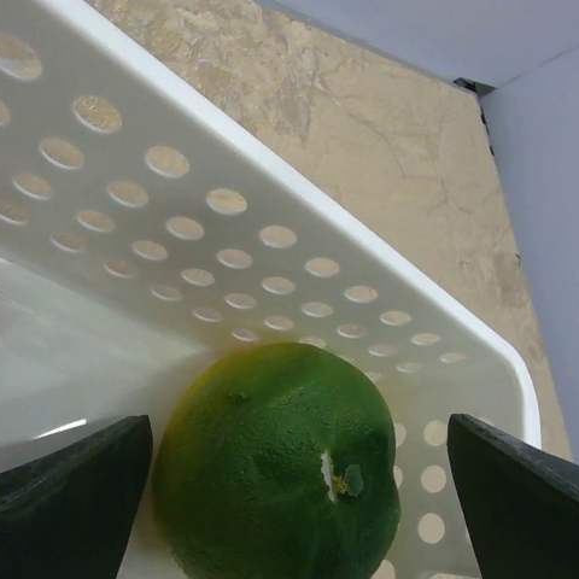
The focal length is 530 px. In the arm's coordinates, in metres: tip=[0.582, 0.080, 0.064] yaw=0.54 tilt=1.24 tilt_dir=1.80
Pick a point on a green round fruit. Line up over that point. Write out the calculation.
Green round fruit: at (275, 493)
Going straight down, the gripper lands at: (292, 425)
Gap right in the image ~ -0.016 m
Gap up in the image ~ -0.019 m
Image right, in the arm's axes = (cos(yaw), sin(yaw)) = (cos(0.54), sin(0.54)) = (0.858, 0.514)
Image up, in the arm's axes = (-sin(yaw), cos(yaw)) = (-0.514, 0.858)
Move = gap right * image right + gap up * image up = -0.016 * (0.858, 0.514) + (-0.019) * (-0.514, 0.858) = (-0.004, -0.025) m
New position = tip + move = (0.582, 0.080) + (-0.004, -0.025) = (0.578, 0.055) m
Length of the move = sqrt((-0.004)**2 + (-0.025)**2) = 0.025 m
Already lined up (within 0.02 m)? 0.025 >= 0.02, so no
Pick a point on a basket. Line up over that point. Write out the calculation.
Basket: at (165, 247)
Going straight down, the gripper lands at: (292, 425)
Gap right in the image ~ -0.046 m
Gap up in the image ~ 0.037 m
Image right, in the arm's axes = (cos(yaw), sin(yaw)) = (cos(0.54), sin(0.54)) = (0.858, 0.514)
Image up, in the arm's axes = (-sin(yaw), cos(yaw)) = (-0.514, 0.858)
Move = gap right * image right + gap up * image up = -0.046 * (0.858, 0.514) + 0.037 * (-0.514, 0.858) = (-0.058, 0.008) m
New position = tip + move = (0.582, 0.080) + (-0.058, 0.008) = (0.524, 0.088) m
Length of the move = sqrt((-0.058)**2 + 0.008**2) = 0.059 m
Already lined up (within 0.02 m)? 0.059 >= 0.02, so no
